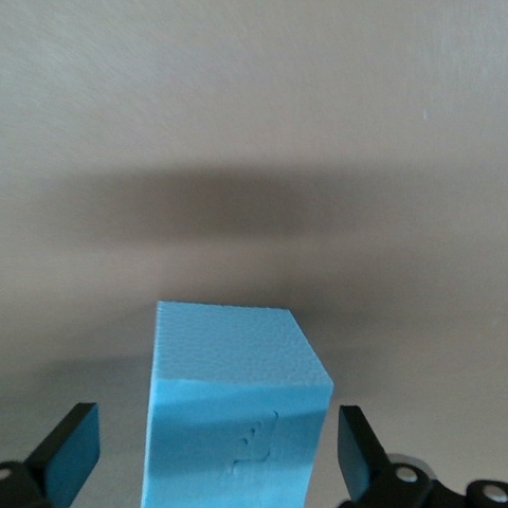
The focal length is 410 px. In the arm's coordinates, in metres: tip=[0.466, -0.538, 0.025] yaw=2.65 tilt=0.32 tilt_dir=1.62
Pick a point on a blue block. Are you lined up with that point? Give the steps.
Blue block: pixel (236, 407)
Where the gripper would land: (219, 413)
Error right in the image ≈ 0.003 m
Error up in the image ≈ 0.026 m
Image right, in the arm's axes = (cos(yaw), sin(yaw)) = (cos(2.65), sin(2.65)) = (-0.882, 0.472)
Image up, in the arm's axes = (-sin(yaw), cos(yaw)) = (-0.472, -0.882)
Move = error right × image right + error up × image up = 0.003 × (-0.882, 0.472) + 0.026 × (-0.472, -0.882) = (-0.015, -0.022) m
Goal = tip + move = (0.466, -0.538) + (-0.015, -0.022) = (0.451, -0.560) m
Length of the move = √((-0.015)² + (-0.022)²) = 0.027 m
Lined up (within 0.02 m)? 0.027 ≥ 0.02, so no
